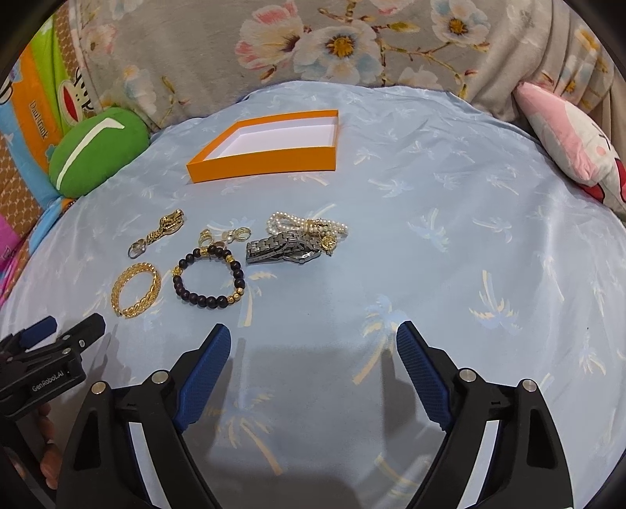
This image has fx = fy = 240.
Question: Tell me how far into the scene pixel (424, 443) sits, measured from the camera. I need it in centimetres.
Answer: Estimated at 8.9 centimetres.

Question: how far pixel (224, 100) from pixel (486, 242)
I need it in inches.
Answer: Approximately 27.4 inches.

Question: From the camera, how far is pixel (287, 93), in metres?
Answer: 0.481 metres from the camera.

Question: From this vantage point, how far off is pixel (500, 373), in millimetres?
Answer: That's 104 millimetres.

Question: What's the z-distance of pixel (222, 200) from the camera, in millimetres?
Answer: That's 260 millimetres.

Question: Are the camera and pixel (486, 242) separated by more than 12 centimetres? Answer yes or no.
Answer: Yes.

